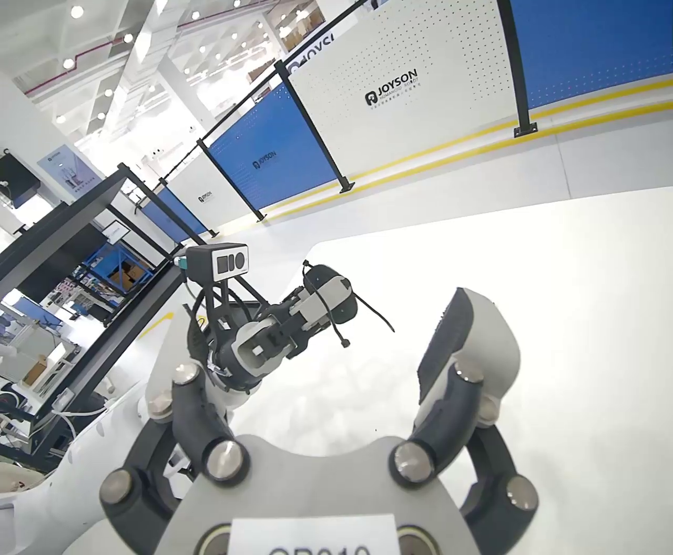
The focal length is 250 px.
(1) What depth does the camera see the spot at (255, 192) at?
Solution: Approximately 336 cm
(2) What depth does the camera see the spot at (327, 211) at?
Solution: Approximately 277 cm
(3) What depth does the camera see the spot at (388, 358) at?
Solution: Approximately 40 cm
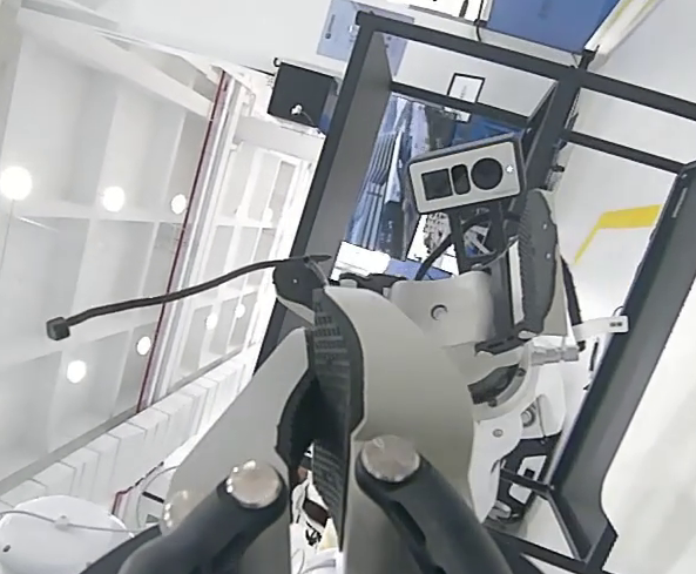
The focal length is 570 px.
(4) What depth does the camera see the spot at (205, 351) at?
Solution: Approximately 569 cm
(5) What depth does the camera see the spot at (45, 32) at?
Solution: Approximately 313 cm
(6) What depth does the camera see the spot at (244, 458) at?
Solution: Approximately 9 cm
